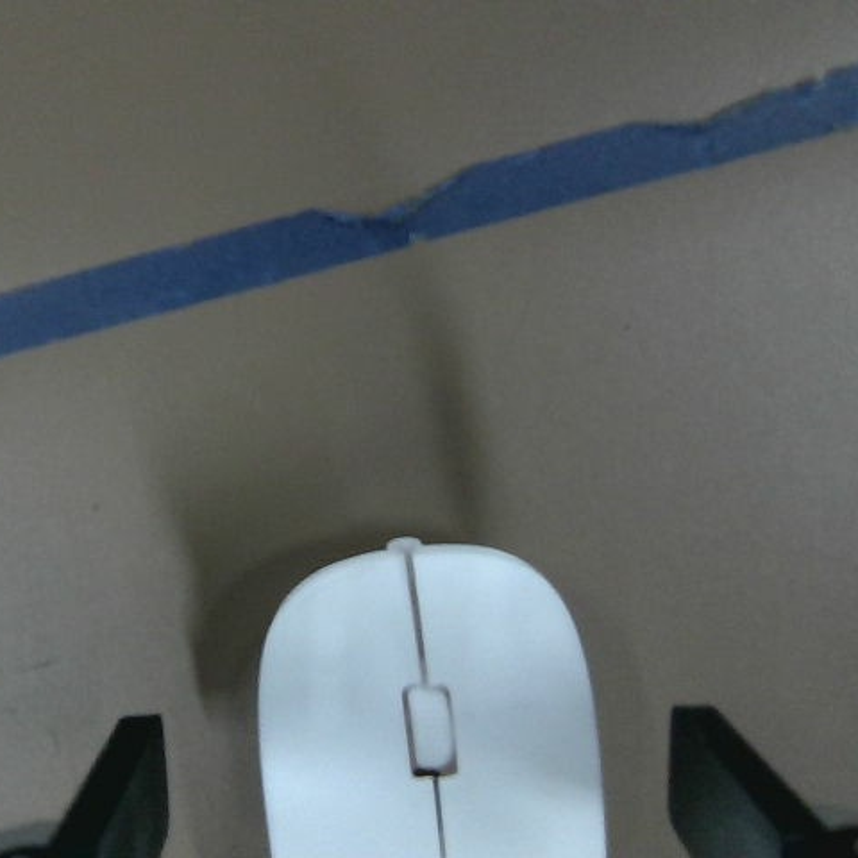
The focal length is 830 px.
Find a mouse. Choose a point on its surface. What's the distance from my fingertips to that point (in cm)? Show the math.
Where the fingertips would meet: at (413, 734), depth ≈ 16.0 cm
Mouse: at (428, 719), depth ≈ 13.8 cm
Ahead = object depth − fingertip depth = 13.8 − 16.0 = -2.2 cm
Right of the fingertips ≈ 0.1 cm
Down from the fingertips ≈ -1.0 cm
Straight-line distance = √(ahead² + right² + down²) = √((-2.2)² + 0.1² + (-1.0)²) = 2.4 cm
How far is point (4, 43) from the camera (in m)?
0.129
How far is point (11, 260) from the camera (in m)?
0.137
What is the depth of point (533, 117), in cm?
13.7
